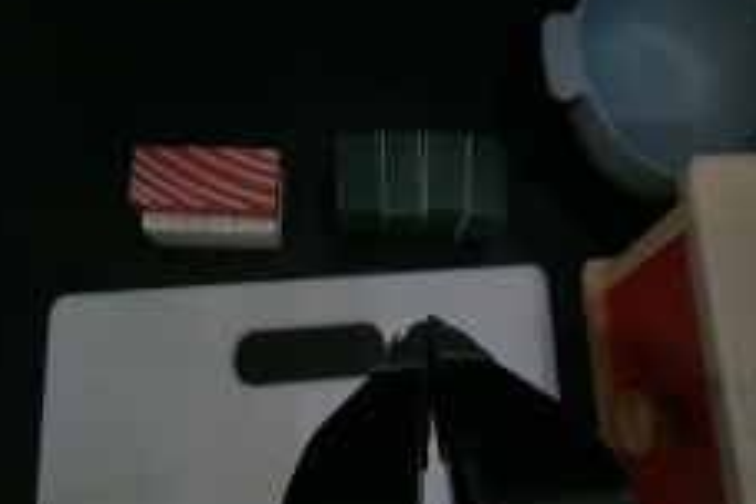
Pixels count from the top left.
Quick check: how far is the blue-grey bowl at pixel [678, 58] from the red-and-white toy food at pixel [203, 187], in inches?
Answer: 12.5
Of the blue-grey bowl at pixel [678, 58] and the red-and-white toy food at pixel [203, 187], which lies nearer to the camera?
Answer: red-and-white toy food
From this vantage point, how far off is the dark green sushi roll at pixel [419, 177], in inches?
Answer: 11.2
